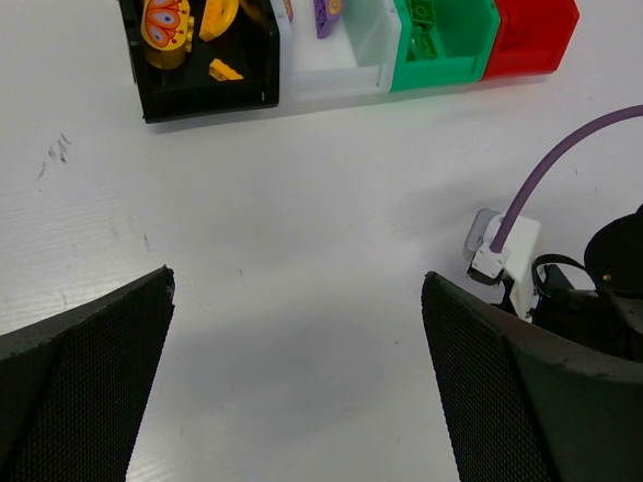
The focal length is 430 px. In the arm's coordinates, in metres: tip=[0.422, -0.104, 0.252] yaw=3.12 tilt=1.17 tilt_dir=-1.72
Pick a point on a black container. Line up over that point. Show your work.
Black container: pixel (184, 92)
Where the gripper would land: (226, 318)
Error right in the picture ≈ -0.053 m
Error up in the picture ≈ 0.182 m
Picture right, in the arm's axes = (cos(yaw), sin(yaw)) = (cos(3.12), sin(3.12)) = (-1.000, 0.022)
Picture up, in the arm's axes = (-sin(yaw), cos(yaw)) = (-0.022, -1.000)
Move = error right × picture right + error up × picture up = -0.053 × (-1.000, 0.022) + 0.182 × (-0.022, -1.000) = (0.049, -0.183) m
Goal = tip + move = (0.422, -0.104) + (0.049, -0.183) = (0.471, -0.287) m
Distance to move = √(0.049² + (-0.183)²) = 0.189 m
Lined up before moving (within 0.02 m)? 0.189 ≥ 0.02, so no
